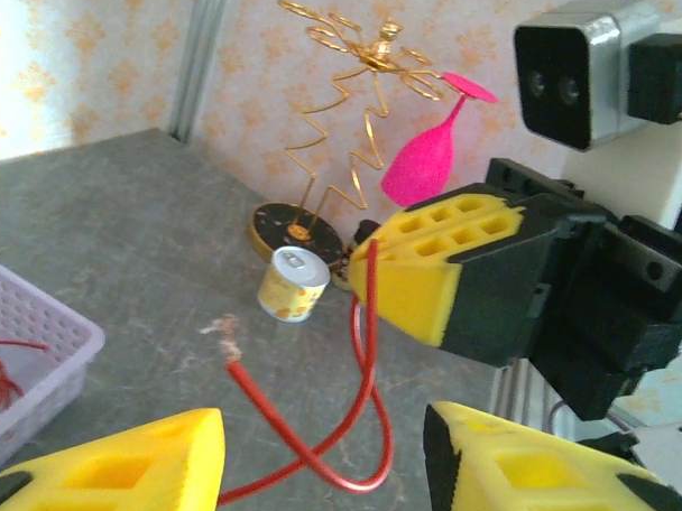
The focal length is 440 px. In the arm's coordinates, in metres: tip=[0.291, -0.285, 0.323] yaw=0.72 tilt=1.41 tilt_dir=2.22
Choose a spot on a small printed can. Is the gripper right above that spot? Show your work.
Small printed can: at (292, 281)
Where the gripper would land: below the image
Gap right in the image ≈ 0.058 m
Gap up in the image ≈ 0.353 m
Image right, in the arm's axes = (cos(yaw), sin(yaw)) = (cos(0.72), sin(0.72)) = (0.752, 0.659)
Image up, in the arm's axes = (-sin(yaw), cos(yaw)) = (-0.659, 0.752)
Move = gap right × image right + gap up × image up = 0.058 × (0.752, 0.659) + 0.353 × (-0.659, 0.752) = (-0.189, 0.304) m
Goal = tip + move = (0.291, -0.285) + (-0.189, 0.304) = (0.102, 0.019) m
Distance to move = √((-0.189)² + 0.304²) = 0.358 m
Lined up (within 0.02 m)? 0.358 ≥ 0.02, so no
